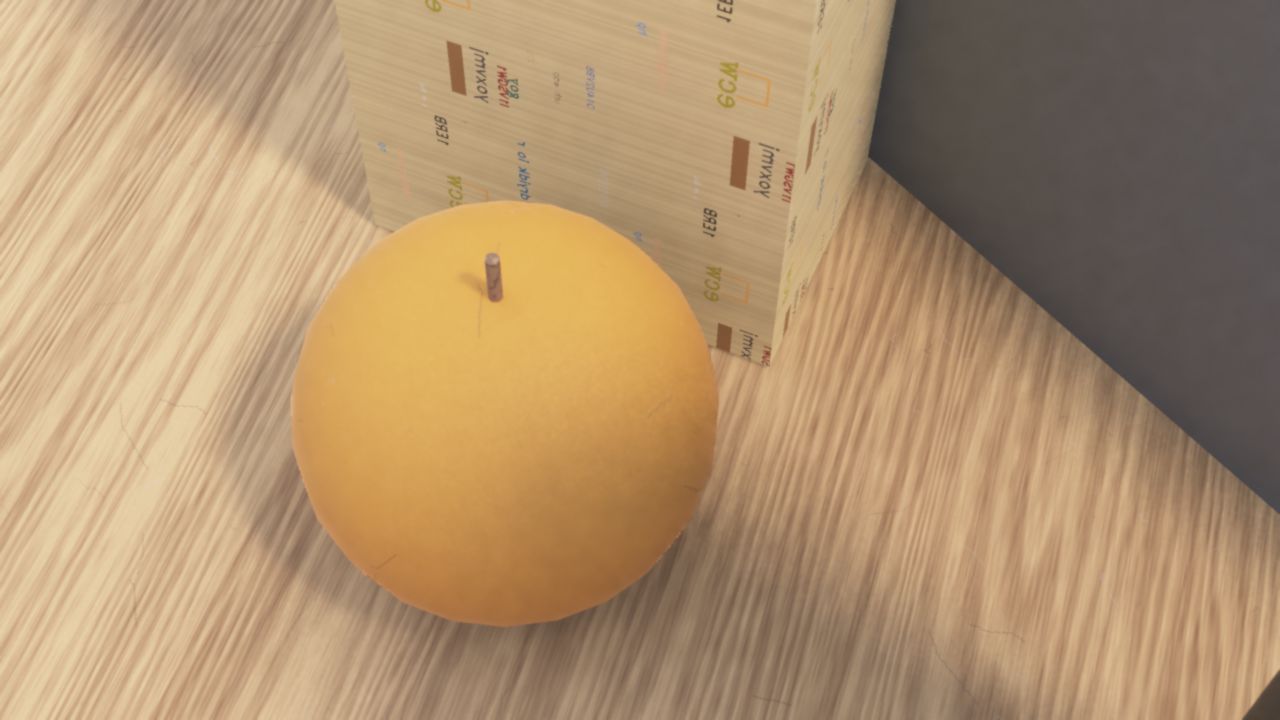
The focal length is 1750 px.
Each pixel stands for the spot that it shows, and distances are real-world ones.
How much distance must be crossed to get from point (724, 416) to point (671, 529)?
0.193 ft

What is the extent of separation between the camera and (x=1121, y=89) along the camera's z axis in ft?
1.043

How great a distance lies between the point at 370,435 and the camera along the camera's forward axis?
0.285 metres

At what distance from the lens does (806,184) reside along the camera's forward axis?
1.083 feet

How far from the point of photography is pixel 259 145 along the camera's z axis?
1.307ft

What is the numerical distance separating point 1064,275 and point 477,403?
0.143 m

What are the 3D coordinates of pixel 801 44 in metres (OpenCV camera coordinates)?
(0.027, -0.052, 0.288)

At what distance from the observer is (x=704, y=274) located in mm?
349

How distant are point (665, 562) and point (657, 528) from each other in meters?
0.044

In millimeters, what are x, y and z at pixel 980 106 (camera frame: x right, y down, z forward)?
(69, -51, 355)

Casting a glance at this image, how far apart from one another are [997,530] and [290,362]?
0.148 m

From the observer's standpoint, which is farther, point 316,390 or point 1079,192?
point 1079,192

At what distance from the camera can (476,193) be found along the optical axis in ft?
1.179

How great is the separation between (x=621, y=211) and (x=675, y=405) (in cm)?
6.3

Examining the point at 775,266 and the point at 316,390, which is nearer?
the point at 316,390

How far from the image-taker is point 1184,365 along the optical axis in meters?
0.346

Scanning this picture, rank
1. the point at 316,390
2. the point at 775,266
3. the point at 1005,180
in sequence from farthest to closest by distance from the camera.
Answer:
the point at 1005,180 > the point at 775,266 > the point at 316,390

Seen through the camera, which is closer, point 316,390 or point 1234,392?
point 316,390

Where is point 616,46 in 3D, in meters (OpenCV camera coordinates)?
(-0.004, -0.055, 0.307)

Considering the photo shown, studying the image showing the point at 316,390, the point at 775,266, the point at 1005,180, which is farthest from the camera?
the point at 1005,180

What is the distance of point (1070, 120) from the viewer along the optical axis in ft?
1.096

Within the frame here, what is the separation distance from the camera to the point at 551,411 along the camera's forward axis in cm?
28.1

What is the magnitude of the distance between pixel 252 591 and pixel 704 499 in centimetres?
8.9
